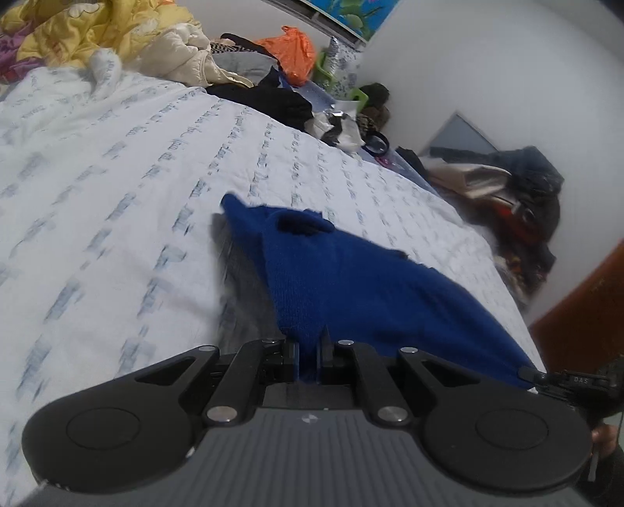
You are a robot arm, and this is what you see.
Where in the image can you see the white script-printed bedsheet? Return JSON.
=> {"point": [117, 195]}
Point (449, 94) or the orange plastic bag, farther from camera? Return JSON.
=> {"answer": "point (449, 94)"}
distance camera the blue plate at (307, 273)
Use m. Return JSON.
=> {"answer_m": null}
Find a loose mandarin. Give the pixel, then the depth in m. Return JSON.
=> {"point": null, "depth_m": null}
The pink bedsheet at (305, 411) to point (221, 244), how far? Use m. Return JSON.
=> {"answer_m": null}
